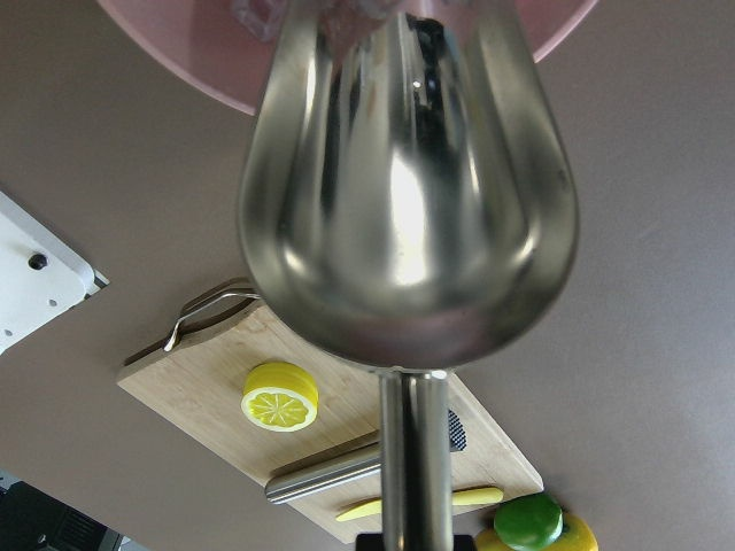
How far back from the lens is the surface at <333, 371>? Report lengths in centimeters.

42 cm

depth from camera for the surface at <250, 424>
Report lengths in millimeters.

463 mm

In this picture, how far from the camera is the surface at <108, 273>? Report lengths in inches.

15 in

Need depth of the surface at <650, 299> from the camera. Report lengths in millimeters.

376 mm

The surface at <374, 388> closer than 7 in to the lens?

Nope

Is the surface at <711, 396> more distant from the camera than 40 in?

Nope

